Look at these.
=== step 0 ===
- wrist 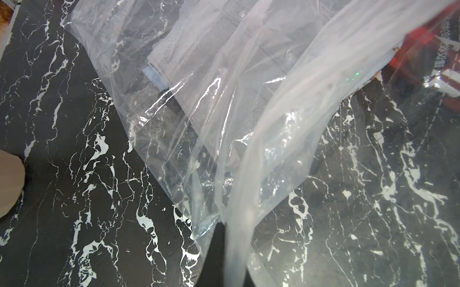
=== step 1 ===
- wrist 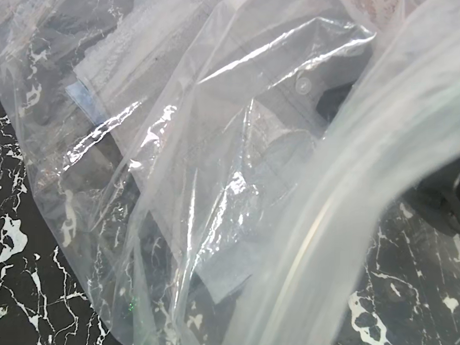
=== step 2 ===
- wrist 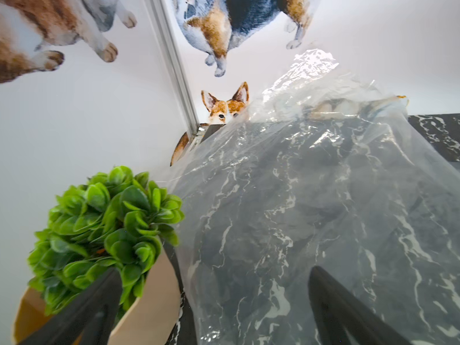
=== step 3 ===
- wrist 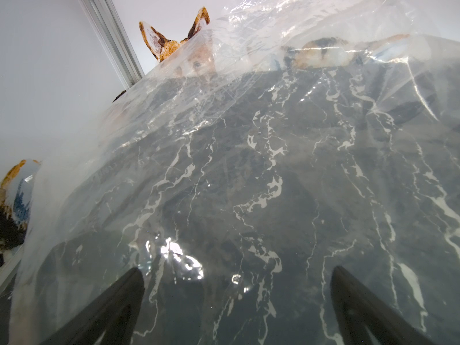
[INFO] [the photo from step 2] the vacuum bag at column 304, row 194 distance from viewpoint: 35.7 cm.
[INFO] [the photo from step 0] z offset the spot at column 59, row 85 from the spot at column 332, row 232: 9.0 cm.
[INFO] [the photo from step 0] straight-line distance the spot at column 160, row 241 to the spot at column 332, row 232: 23.2 cm.
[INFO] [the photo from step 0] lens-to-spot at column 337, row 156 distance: 23.9 cm.
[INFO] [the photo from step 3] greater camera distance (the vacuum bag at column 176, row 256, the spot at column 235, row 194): The spot at column 235, row 194.
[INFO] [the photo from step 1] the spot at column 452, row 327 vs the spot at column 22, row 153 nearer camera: The spot at column 452, row 327.
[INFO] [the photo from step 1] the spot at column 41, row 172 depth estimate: 30.8 cm.
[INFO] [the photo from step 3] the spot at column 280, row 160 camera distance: 23.0 cm.
